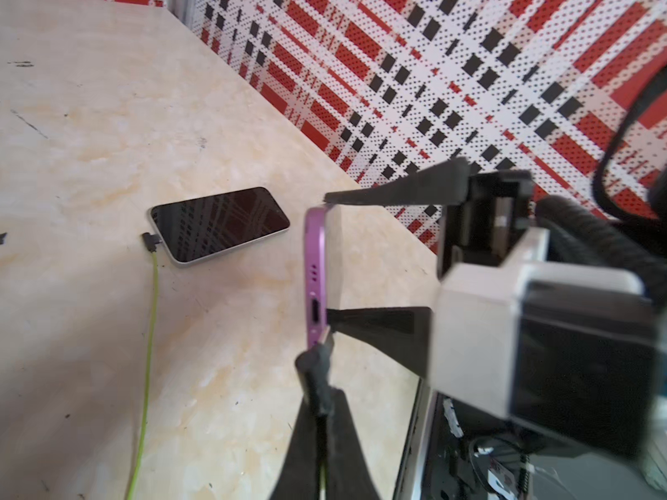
<question>If you measured from the camera, how much farther would the point at (233,86) be than the plug located at (318,367)? Report lengths in cm. Just the number.</question>
<answer>41.8</answer>
<question>Identify whichever of the point at (29,484) and the point at (203,107) lies farther from the camera.</question>
<answer>point at (203,107)</answer>
<question>What distance is the point at (491,311) from the camera at? Report lengths in cm. Just the number.</question>
<answer>7.3</answer>
